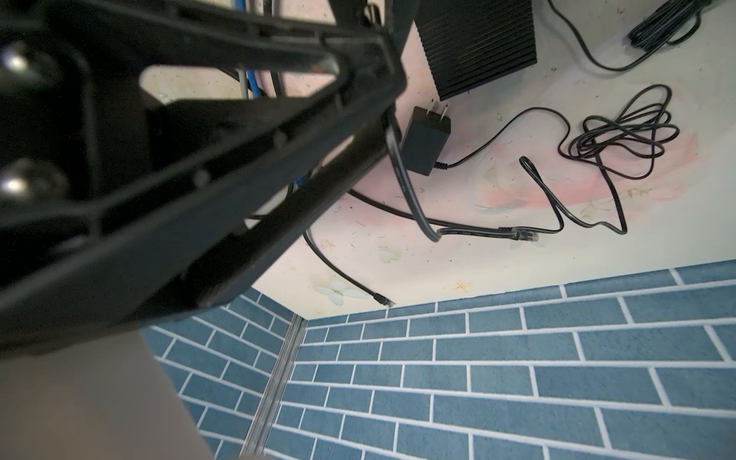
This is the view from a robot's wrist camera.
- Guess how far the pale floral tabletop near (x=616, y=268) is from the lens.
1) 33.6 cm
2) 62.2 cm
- 1) 33.6 cm
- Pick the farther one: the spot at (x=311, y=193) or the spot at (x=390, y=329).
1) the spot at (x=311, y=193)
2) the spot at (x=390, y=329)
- 2) the spot at (x=390, y=329)
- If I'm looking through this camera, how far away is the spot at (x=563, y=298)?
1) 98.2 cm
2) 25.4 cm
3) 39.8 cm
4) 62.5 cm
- 3) 39.8 cm
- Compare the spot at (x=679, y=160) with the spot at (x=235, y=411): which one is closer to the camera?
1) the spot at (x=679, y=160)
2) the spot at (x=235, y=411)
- 1) the spot at (x=679, y=160)
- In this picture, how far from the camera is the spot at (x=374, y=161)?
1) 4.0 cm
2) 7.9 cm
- 2) 7.9 cm
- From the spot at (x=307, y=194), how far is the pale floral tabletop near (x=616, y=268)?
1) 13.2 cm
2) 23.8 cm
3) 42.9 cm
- 3) 42.9 cm
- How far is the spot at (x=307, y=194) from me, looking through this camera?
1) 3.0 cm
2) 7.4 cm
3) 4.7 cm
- 2) 7.4 cm
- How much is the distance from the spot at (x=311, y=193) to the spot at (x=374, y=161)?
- 2.1 cm
